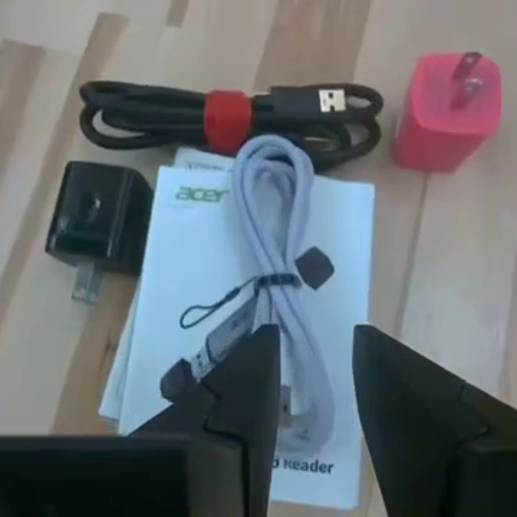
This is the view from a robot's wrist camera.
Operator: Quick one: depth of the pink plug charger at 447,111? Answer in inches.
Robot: Roughly 7.1 inches
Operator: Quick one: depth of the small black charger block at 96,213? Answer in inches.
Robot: Roughly 7.1 inches
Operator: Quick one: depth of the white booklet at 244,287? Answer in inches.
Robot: Roughly 6.7 inches
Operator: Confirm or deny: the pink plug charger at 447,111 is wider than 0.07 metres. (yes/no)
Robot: No
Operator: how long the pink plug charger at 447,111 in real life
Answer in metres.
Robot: Roughly 0.052 metres
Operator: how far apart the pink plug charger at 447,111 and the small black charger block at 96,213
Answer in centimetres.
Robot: Roughly 14.2 centimetres
